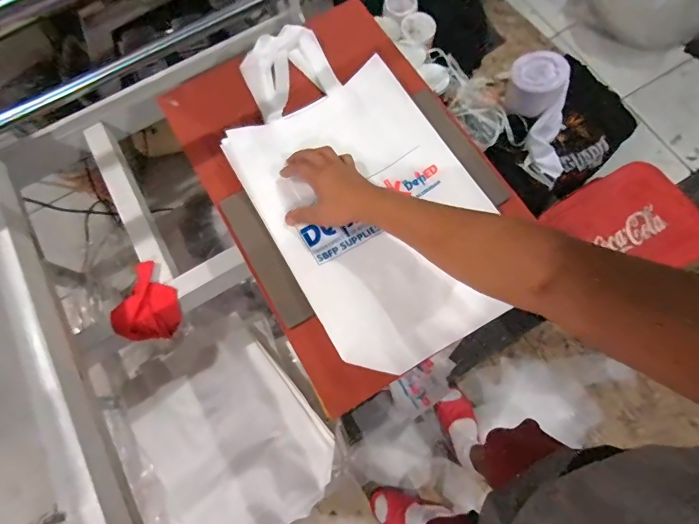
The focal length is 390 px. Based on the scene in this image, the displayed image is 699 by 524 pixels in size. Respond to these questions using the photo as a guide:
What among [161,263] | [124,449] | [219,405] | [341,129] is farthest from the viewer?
[124,449]

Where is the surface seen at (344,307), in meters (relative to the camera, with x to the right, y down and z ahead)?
(-0.007, 0.063, 0.533)

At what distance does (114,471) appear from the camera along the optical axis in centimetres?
51.0

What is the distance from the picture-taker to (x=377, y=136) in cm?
60.5

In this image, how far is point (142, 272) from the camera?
68.3 centimetres

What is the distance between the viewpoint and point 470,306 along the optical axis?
0.53 metres

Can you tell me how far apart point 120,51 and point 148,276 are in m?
0.59

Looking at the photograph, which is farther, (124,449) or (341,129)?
(124,449)

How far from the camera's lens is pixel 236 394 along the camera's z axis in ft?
2.68

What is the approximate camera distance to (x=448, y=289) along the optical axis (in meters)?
0.55

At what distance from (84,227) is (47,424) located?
3.055 ft

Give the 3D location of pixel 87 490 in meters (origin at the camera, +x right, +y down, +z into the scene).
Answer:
(-0.302, 0.265, 0.450)

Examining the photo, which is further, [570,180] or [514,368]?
[514,368]

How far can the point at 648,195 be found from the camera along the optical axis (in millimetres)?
1104

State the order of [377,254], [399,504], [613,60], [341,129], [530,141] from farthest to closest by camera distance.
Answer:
[613,60] > [399,504] > [530,141] > [341,129] > [377,254]

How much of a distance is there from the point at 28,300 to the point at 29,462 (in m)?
0.21

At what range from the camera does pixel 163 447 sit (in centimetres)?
76.6

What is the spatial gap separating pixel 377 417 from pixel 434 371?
1.974 ft

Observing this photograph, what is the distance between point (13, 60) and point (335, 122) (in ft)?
4.04

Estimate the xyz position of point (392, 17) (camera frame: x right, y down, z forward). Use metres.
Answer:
(0.118, -0.671, 1.054)

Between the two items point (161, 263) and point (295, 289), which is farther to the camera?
point (161, 263)

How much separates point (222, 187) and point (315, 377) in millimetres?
329

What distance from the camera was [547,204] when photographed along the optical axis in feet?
3.69
